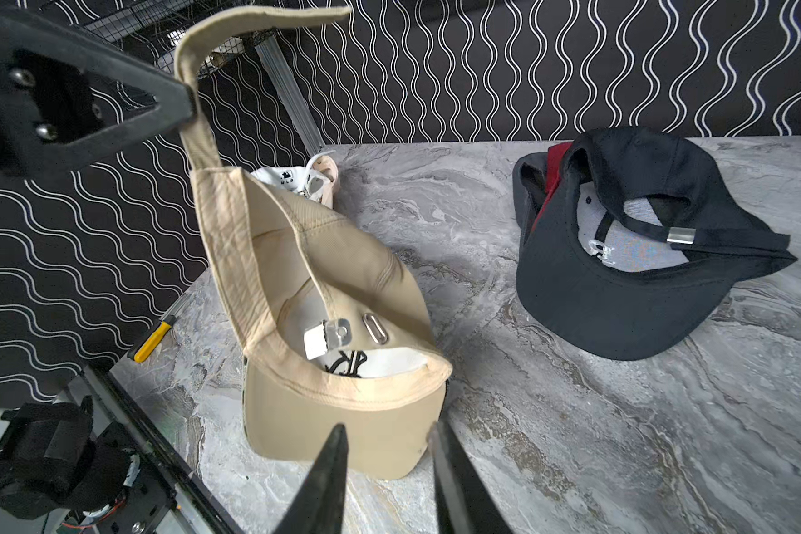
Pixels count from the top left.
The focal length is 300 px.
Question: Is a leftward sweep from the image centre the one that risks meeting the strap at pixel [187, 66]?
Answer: yes

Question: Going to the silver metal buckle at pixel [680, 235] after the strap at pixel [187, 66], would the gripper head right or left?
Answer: right

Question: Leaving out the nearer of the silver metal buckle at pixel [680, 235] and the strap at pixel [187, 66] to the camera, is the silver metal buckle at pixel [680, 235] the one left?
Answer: yes

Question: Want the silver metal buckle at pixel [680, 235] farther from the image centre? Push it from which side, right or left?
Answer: left

